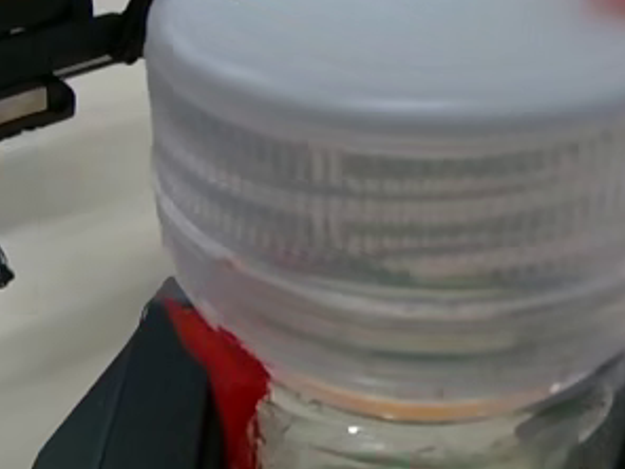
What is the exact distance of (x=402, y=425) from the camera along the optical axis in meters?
0.061

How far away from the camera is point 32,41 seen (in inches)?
8.10

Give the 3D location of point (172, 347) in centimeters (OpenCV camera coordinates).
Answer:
(-1.2, 0.9, 6.8)

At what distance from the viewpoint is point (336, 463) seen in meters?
0.064

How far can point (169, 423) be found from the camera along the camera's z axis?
0.205ft

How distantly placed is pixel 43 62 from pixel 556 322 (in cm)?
18.4

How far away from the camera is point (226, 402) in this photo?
0.066 meters

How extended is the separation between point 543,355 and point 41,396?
0.241 metres

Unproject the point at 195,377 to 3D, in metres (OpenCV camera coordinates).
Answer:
(-0.009, 0.011, 0.066)

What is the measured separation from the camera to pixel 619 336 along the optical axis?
0.203ft

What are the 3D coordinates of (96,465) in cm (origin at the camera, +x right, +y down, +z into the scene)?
(-1.6, 1.7, 6.1)

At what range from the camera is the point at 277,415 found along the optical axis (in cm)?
6.5

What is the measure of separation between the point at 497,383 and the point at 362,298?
12mm

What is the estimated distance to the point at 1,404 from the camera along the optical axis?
0.268m

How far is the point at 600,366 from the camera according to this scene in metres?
0.062
